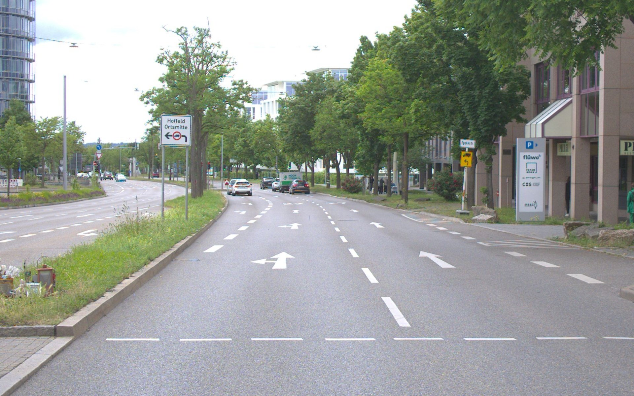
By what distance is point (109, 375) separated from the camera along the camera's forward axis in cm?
878

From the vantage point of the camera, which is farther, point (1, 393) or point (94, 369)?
point (94, 369)

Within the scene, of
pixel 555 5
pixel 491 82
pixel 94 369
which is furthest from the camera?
pixel 491 82

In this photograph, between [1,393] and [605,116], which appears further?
[605,116]

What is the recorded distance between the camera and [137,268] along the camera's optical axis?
17.4 meters

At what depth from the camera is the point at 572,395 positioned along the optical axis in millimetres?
8152

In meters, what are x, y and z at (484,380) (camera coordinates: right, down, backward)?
(1.31, 1.43, -8.77)

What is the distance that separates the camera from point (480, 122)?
4645 cm

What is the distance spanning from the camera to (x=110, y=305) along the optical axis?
12.6 metres

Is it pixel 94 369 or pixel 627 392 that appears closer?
pixel 627 392

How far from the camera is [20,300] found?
12874 millimetres

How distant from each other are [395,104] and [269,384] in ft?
177

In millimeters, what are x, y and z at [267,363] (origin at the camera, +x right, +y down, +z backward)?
(-396, 1415, -9499)

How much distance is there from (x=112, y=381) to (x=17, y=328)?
252 centimetres

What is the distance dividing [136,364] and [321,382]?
1.67m

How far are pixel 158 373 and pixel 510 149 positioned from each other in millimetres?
49023

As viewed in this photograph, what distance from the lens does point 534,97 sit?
52.5 meters

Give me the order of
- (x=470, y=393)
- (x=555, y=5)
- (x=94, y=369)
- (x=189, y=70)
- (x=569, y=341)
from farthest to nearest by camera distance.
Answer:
(x=189, y=70) > (x=555, y=5) > (x=569, y=341) > (x=94, y=369) > (x=470, y=393)

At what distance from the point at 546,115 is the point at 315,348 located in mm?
40296

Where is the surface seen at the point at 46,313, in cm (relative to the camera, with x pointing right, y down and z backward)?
(-268, 118, -1126)

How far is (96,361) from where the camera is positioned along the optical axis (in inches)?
373

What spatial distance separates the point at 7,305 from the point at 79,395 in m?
3.90

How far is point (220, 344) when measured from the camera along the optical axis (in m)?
10.6
